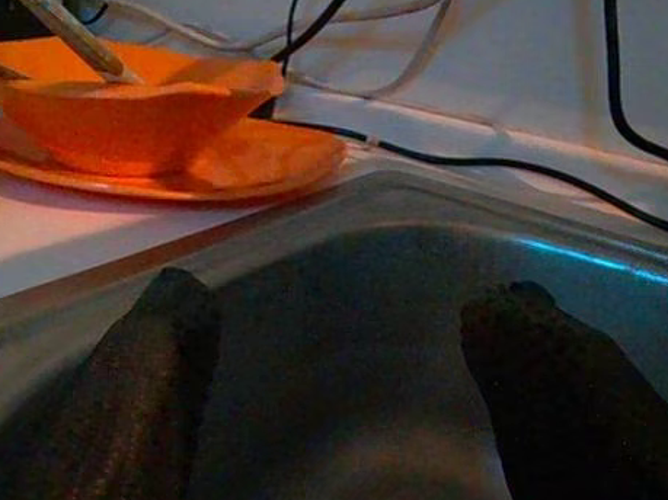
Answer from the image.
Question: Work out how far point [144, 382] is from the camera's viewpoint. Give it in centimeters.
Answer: 6.8 centimeters.

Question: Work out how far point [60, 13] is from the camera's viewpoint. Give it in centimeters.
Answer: 19.5 centimeters.

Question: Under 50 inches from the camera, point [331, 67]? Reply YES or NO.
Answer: YES.

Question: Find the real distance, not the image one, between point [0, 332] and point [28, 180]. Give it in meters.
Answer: 0.151 meters.

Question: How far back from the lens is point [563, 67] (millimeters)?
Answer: 408 millimeters.

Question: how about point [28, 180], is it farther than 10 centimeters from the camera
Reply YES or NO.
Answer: YES.

